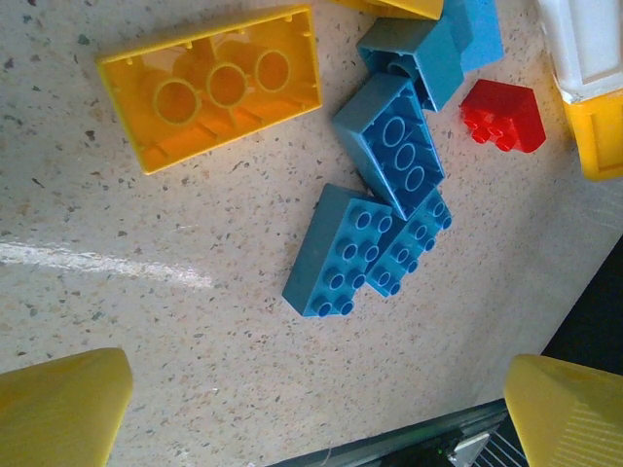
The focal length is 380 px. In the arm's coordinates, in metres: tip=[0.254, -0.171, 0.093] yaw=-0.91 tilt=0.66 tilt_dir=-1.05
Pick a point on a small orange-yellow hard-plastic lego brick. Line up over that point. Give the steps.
Small orange-yellow hard-plastic lego brick: pixel (198, 91)
Spot straight below the gripper: (189, 231)
Gap right in the picture ≈ 0.005 m
Gap up in the picture ≈ 0.056 m
Picture right, in the arm's axes = (cos(yaw), sin(yaw)) = (cos(-0.91), sin(-0.91)) = (0.614, -0.790)
Picture up, in the arm's axes = (-sin(yaw), cos(yaw)) = (0.790, 0.614)
Move = gap right * picture right + gap up * picture up = 0.005 * (0.614, -0.790) + 0.056 * (0.790, 0.614) = (0.047, 0.030) m
Goal = tip + move = (0.254, -0.171) + (0.047, 0.030) = (0.301, -0.141) m
Distance to move = sqrt(0.047^2 + 0.030^2) = 0.056 m
Lined up already (within 0.02 m)? 0.056 >= 0.02, so no
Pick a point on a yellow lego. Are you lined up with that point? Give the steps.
Yellow lego: pixel (596, 119)
Spot straight below the gripper: (189, 231)
Gap right in the picture ≈ 0.261 m
Gap up in the picture ≈ 0.010 m
Picture right, in the arm's axes = (cos(yaw), sin(yaw)) = (cos(-0.91), sin(-0.91)) = (0.614, -0.790)
Picture up, in the arm's axes = (-sin(yaw), cos(yaw)) = (0.790, 0.614)
Move = gap right * picture right + gap up * picture up = 0.261 * (0.614, -0.790) + 0.010 * (0.790, 0.614) = (0.168, -0.200) m
Goal = tip + move = (0.254, -0.171) + (0.168, -0.200) = (0.422, -0.371) m
Distance to move = sqrt(0.168^2 + (-0.200)^2) = 0.261 m
Lined up (within 0.02 m)? 0.261 >= 0.02, so no
